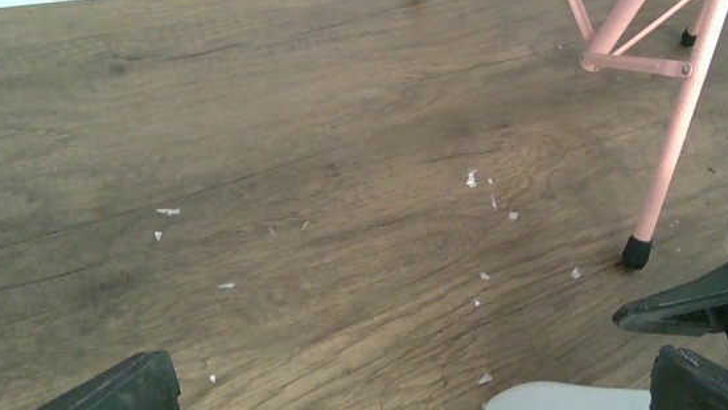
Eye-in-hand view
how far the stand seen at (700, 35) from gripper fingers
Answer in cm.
35.7 centimetres
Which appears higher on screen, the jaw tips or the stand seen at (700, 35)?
the stand seen at (700, 35)
